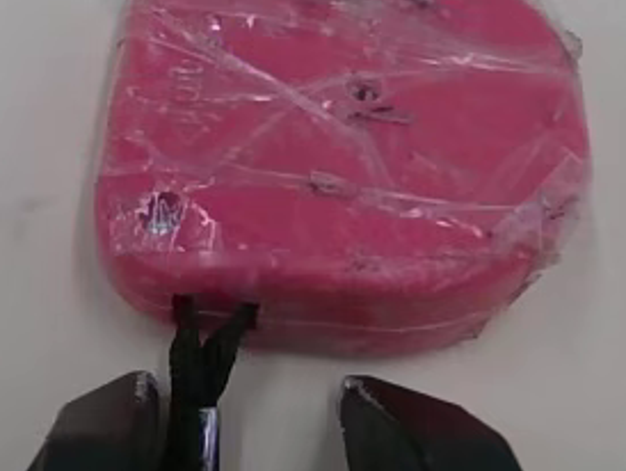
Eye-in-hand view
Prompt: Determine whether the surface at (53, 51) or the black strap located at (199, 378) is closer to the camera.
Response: The black strap located at (199, 378) is the nearer one.

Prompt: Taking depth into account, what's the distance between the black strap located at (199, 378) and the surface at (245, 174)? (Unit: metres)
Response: Somewhere around 0.023 m.

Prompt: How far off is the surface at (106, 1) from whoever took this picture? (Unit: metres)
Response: Maybe 0.134 m.

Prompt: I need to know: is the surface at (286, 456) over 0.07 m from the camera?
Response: yes

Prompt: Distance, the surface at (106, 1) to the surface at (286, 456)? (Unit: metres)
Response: About 0.074 m apart.

